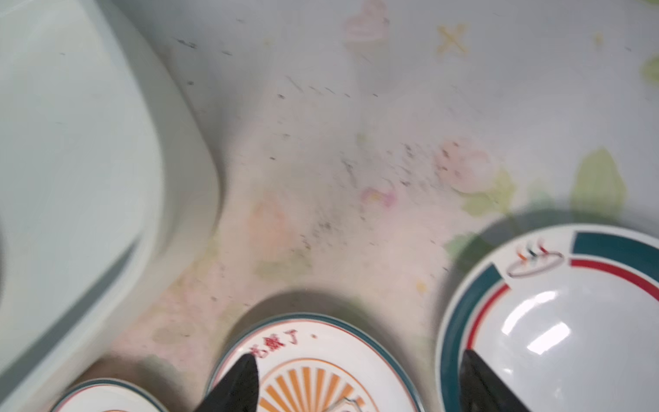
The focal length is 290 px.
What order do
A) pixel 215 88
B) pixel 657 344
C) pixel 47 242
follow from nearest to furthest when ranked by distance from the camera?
pixel 657 344 < pixel 215 88 < pixel 47 242

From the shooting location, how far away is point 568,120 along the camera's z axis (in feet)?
0.614

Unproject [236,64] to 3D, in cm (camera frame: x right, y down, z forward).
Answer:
(-7.9, -11.4, 25.7)

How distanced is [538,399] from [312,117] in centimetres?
25.0

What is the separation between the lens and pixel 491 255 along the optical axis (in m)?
0.187

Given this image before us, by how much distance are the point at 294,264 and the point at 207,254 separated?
0.081 metres

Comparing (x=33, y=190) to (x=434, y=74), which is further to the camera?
(x=33, y=190)

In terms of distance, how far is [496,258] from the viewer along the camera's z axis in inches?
7.36

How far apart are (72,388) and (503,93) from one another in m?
0.431

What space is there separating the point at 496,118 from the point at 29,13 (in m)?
0.435

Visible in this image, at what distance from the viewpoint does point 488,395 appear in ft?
0.232

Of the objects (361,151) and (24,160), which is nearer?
(361,151)

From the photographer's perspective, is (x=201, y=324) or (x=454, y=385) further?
(x=201, y=324)

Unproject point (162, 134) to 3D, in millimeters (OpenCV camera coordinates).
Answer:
(-95, -38, 176)

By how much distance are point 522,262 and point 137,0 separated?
15.38 inches

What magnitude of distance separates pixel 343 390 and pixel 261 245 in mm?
123

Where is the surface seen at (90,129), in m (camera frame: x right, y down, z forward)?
(-0.226, -0.069, 0.298)

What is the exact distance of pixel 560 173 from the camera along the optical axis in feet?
0.619

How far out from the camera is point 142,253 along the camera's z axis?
0.172m

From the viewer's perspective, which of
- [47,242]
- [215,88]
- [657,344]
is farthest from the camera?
[47,242]

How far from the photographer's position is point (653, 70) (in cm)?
17.3

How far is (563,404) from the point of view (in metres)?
0.187

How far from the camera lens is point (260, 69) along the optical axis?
25.1cm
